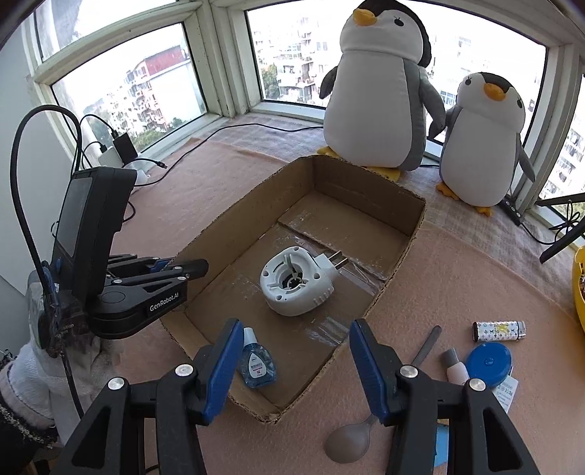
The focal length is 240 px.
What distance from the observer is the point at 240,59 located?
489mm

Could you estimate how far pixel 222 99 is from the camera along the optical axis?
0.57m

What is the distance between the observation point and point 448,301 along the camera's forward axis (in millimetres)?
219

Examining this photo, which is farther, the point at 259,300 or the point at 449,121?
the point at 449,121

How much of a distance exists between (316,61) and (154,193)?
444 millimetres

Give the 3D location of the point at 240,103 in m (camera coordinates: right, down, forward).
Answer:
(-0.141, -0.371, 0.584)

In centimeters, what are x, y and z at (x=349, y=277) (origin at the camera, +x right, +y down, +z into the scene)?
(6.0, 4.1, 24.9)

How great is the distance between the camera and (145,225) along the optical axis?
0.36 m

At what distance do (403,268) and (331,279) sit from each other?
0.320ft

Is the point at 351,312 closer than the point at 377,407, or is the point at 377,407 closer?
the point at 377,407

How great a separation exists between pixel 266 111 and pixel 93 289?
0.60 metres

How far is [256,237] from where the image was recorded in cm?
29.5

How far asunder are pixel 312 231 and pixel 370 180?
9.3cm

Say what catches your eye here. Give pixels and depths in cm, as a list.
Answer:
- small blue bottle [257, 361]: 18.3 cm
- patterned lighter [499, 331]: 17.4 cm
- small tube [456, 367]: 16.0 cm
- grey spoon [349, 439]: 14.3 cm
- blue round tape measure [489, 361]: 15.0 cm
- open cardboard box [373, 192]: 28.1 cm

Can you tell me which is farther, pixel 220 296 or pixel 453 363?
pixel 220 296

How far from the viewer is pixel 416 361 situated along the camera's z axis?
7.21 inches

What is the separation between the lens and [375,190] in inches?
10.88

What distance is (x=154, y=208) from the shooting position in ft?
1.26
